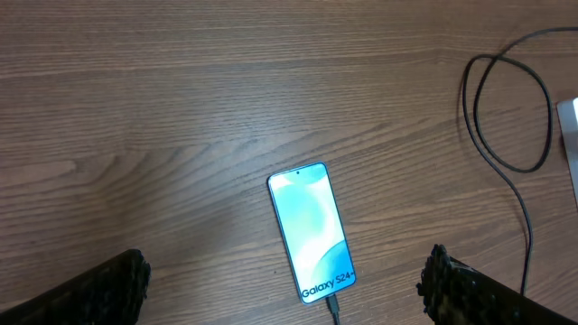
Depth estimate for the phone located at x=300, y=186, please. (in centimeters) No need to be exact. Spell it out.
Answer: thirty-five centimetres
In this picture, the phone located at x=300, y=186 is left of the gripper or right?
Answer: right
